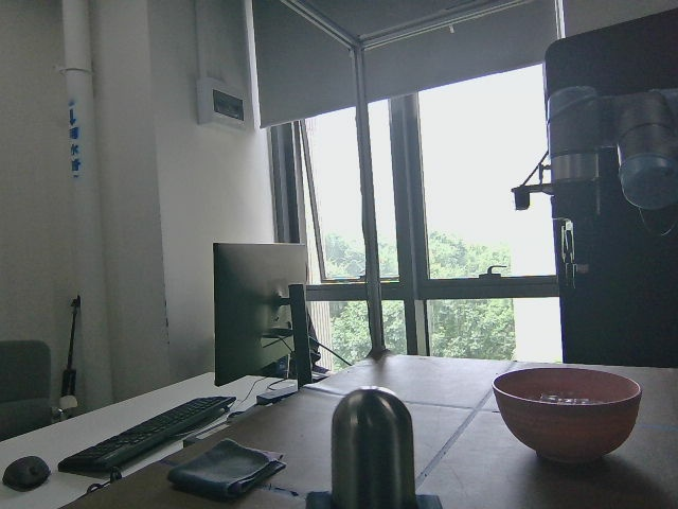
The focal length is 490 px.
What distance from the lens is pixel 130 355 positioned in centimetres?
248.6

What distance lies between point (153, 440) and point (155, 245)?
1.471 metres

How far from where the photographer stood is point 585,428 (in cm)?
62.0

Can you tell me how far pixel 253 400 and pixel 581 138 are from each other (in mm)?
1076

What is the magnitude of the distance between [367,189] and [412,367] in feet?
1.770

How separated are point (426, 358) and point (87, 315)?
189.4cm

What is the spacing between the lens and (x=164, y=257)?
2400 millimetres

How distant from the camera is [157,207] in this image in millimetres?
2397

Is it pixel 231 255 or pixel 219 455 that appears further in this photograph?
pixel 231 255

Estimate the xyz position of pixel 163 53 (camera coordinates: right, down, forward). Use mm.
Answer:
(-907, -1051, 2539)

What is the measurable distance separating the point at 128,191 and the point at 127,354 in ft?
2.713

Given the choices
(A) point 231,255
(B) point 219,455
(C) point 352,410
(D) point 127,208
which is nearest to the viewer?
(C) point 352,410

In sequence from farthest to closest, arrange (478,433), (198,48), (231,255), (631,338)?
(198,48), (631,338), (231,255), (478,433)

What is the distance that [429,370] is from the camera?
1226 millimetres

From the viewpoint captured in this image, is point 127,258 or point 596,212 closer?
point 596,212

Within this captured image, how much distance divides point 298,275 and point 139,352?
4.454 ft

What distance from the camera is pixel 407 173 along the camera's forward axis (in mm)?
2923

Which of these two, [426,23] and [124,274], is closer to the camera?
[426,23]

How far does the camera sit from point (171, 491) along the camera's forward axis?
67.0cm

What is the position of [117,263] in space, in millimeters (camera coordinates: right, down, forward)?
(-1141, 31, 2529)

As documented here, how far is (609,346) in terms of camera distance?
6.763 ft

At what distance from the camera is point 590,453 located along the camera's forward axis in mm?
634

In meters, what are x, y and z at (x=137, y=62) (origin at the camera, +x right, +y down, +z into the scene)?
(-1.012, -0.977, 2.462)
